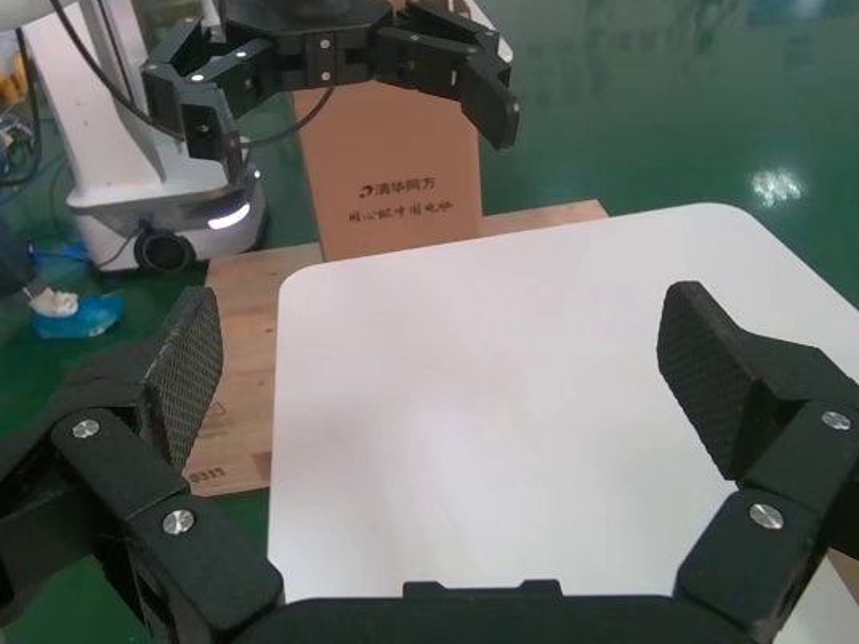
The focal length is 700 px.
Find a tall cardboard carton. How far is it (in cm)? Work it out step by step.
Location: (388, 164)
Edges: (307, 179), (478, 152)
Apparent span = sqrt((478 - 307)^2 + (179 - 152)^2) = 173 px
Real span: about 32.1 cm
Distance = focal length * real span / apparent span = 700 * 32.1 / 173 = 129.9 cm
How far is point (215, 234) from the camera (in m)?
1.814
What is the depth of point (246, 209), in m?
1.813
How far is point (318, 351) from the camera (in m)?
0.628
